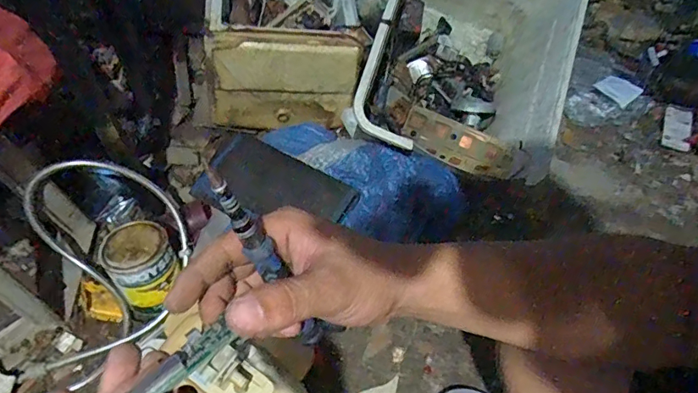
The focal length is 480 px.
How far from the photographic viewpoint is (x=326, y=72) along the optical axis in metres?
0.955

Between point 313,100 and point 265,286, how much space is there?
82.8cm

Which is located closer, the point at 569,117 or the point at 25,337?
the point at 25,337

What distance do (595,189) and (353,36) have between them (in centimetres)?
62.7

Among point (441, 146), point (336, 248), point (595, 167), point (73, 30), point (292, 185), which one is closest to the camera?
point (336, 248)

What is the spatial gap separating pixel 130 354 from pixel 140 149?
33.19 inches

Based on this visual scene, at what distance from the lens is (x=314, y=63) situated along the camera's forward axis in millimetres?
931

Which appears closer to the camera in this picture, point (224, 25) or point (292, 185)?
point (292, 185)

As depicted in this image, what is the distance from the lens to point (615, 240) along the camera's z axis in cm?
99.2

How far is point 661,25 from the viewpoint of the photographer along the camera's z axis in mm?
1595

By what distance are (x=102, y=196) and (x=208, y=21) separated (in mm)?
387

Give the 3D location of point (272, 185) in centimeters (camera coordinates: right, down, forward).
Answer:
(-12.1, -1.7, 76.3)

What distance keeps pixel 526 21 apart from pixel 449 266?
859mm

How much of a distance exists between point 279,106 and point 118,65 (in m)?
0.361

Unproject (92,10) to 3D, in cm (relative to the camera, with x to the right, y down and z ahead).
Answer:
(-54.4, -39.5, 102.6)

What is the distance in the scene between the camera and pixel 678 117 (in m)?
1.255

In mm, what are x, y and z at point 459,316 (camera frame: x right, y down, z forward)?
(70, 76, 307)

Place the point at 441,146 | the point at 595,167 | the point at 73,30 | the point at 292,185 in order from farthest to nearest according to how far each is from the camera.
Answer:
the point at 595,167 > the point at 73,30 > the point at 441,146 > the point at 292,185

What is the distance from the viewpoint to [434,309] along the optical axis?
0.984ft

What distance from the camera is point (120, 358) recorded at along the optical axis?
0.242 metres

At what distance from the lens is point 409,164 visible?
2.639 feet

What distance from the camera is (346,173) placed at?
773mm
